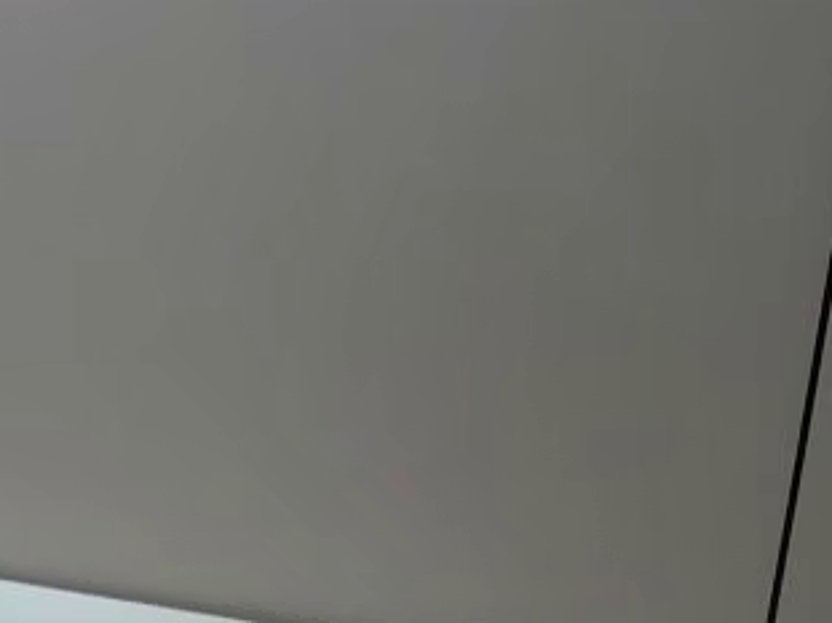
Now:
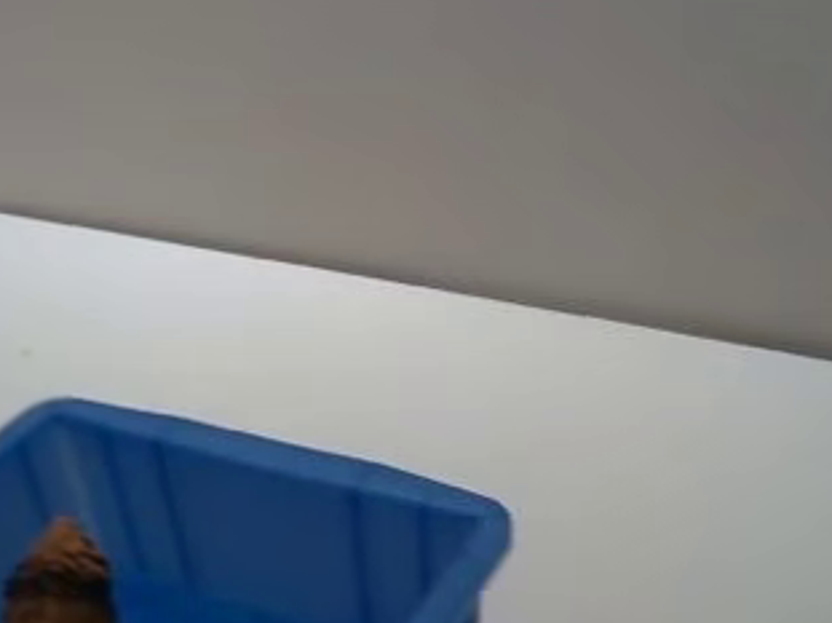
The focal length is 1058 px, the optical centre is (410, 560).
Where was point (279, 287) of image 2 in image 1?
[53, 611]
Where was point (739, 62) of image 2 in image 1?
[423, 440]
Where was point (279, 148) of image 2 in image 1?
[57, 495]
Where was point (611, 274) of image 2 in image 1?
[339, 598]
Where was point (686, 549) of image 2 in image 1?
out of view
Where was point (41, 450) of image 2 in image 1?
out of view
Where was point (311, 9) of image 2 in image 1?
[87, 390]
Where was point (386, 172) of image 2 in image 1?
[149, 516]
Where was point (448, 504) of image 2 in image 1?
out of view
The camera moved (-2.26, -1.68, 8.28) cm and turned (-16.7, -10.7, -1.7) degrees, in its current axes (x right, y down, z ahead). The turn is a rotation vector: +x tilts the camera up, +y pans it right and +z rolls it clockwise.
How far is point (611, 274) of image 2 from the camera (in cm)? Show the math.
Match in image 1: (339, 598)
Lens distortion: small
With the camera's turn undone = (339, 598) rotated by (16.7, 10.7, 1.7) degrees = (543, 283)
Parallax in x = 543 - 611 = -68 px
Pixels from centre = 543 - 410 = 133 px
Depth = (focal length * move right - pixels from centre * move ahead) / parallax = (1058 * (-2.26) - 133 * 8.28) / (-68) = (-2391.08 - 1101.24) / (-68) = -3492.32 / (-68) = 51.4 cm
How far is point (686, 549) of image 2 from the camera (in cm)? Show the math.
Match in image 1: out of view, so can't triangulate
Estimated depth ~ 39.3 cm
